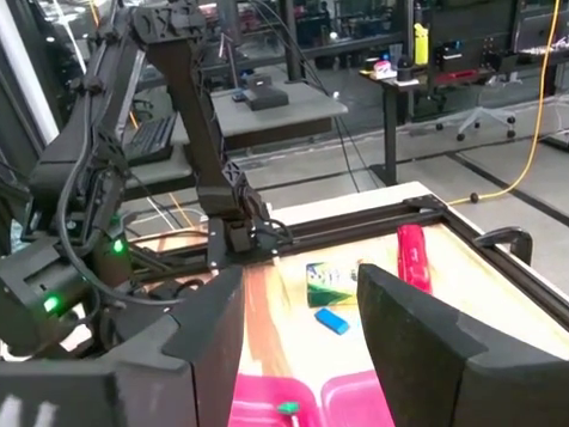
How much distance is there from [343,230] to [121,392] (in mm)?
694

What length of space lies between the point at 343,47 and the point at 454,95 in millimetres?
1143

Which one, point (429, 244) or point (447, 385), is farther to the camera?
point (429, 244)

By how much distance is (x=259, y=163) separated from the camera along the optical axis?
12.176ft

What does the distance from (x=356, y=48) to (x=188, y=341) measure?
3.71 meters

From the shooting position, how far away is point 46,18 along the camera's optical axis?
9.964 feet

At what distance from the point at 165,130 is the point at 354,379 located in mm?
1018

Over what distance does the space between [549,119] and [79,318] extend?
4242mm

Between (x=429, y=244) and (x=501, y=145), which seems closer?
(x=429, y=244)

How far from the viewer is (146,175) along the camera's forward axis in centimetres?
99.9

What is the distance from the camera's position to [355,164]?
3.39 metres

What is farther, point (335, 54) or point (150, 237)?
point (335, 54)

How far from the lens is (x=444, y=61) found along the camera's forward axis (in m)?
2.19

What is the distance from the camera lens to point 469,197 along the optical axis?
2586mm

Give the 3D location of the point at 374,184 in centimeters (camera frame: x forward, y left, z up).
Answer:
(297.9, -68.5, 21.9)

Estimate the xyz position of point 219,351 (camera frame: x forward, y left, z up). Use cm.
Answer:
(7.1, 1.2, -2.6)

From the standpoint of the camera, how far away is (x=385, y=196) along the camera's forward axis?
0.82 metres

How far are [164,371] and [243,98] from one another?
4.126 feet

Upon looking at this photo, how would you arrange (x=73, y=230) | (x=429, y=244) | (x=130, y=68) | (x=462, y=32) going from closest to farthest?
(x=73, y=230), (x=130, y=68), (x=429, y=244), (x=462, y=32)

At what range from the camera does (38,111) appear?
9.700 feet

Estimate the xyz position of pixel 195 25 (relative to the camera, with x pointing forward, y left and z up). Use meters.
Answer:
(0.459, 0.107, 0.226)

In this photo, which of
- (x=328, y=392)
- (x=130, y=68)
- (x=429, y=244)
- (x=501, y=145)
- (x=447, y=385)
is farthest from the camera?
(x=501, y=145)

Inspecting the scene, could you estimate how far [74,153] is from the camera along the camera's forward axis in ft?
1.06
